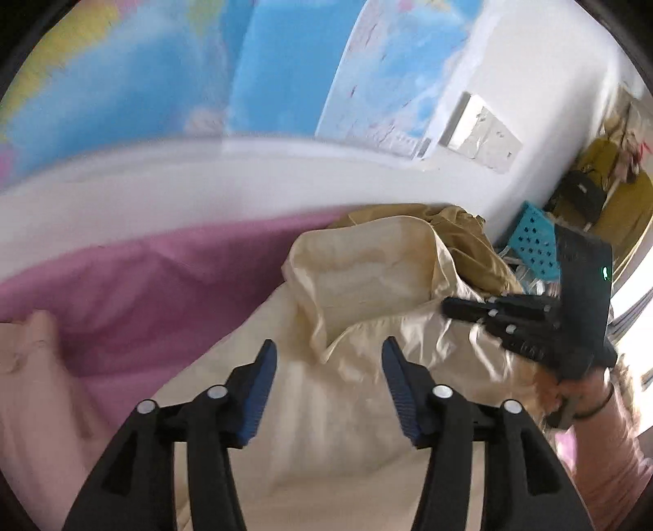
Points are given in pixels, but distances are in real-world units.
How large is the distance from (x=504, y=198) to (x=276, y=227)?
0.47 meters

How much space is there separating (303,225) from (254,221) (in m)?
0.05

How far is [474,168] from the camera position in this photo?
0.29 meters

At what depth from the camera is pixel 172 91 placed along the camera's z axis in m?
0.09

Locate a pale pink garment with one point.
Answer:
[33,367]

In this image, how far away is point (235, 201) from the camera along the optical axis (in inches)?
6.85

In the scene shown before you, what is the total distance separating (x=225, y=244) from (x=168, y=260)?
0.05 m

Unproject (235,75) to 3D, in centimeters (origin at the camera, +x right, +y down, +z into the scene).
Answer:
(-5.4, -11.7, 10.3)

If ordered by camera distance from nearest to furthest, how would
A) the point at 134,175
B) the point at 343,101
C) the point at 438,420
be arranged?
the point at 438,420 → the point at 134,175 → the point at 343,101

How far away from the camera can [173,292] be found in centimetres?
17.8

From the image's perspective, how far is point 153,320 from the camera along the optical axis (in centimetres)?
17.7

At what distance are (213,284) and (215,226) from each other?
4.9 cm

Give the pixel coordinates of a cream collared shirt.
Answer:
(347, 428)

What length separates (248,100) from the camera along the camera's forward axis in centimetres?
12.1

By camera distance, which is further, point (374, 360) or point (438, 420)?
point (374, 360)

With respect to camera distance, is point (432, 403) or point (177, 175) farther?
point (177, 175)

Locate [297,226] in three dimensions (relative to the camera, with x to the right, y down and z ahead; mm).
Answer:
(-27, -46, 222)

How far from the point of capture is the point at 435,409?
65mm

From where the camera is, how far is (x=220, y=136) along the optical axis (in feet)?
0.43

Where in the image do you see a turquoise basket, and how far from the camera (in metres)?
(534,249), 0.572 metres

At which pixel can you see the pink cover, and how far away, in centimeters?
(143, 294), 16.1 centimeters
